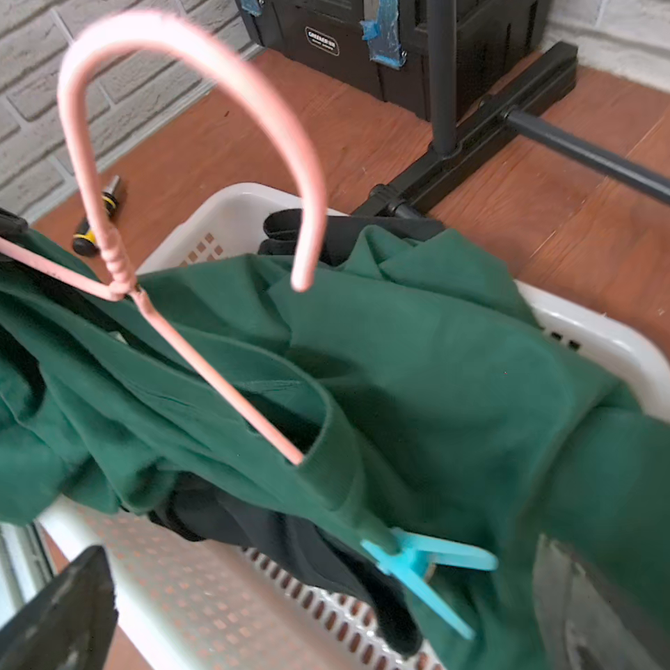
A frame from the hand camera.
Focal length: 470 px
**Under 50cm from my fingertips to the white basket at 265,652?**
yes

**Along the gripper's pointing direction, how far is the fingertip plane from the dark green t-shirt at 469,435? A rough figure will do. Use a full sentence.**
Measured along the approach axis, the fingertips are short of the dark green t-shirt at 469,435 by 0.12m.

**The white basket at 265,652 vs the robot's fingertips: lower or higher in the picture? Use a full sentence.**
In the picture, the white basket at 265,652 appears lower than the robot's fingertips.

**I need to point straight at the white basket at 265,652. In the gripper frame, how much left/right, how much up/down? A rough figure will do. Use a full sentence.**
The in-plane displacement from the gripper axis to the white basket at 265,652 amounts to 0.04m left and 0.20m down.

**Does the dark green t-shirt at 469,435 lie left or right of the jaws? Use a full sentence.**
The dark green t-shirt at 469,435 is positioned to the gripper's right.

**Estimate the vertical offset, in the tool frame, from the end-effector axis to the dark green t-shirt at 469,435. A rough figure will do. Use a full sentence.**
The up/down offset of the dark green t-shirt at 469,435 from the tool axis, in the tool frame, is 0.07m down.

